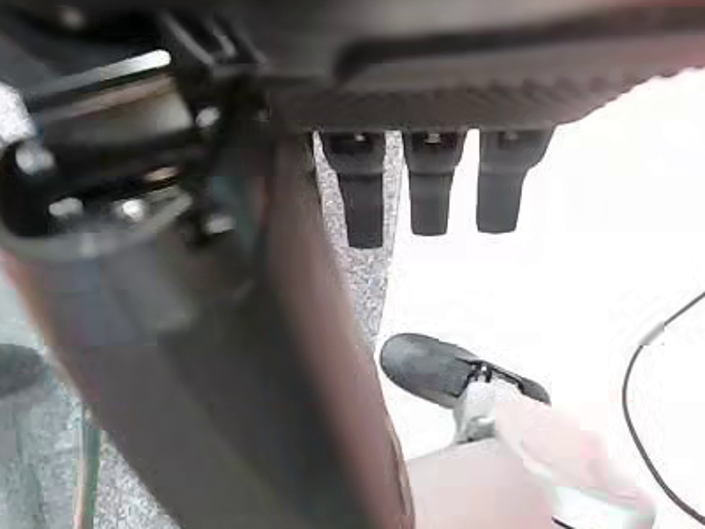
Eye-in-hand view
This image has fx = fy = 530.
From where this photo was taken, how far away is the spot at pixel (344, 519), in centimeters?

8.1 centimeters, roughly.

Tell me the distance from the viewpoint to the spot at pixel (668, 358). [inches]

I'd say 23.3 inches.

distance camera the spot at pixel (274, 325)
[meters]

The depth is 0.063 meters.

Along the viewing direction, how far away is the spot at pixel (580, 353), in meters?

Its depth is about 0.597 meters.

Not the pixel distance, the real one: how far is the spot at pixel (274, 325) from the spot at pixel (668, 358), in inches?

Approximately 25.9 inches.

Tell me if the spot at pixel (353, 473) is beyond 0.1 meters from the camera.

No.

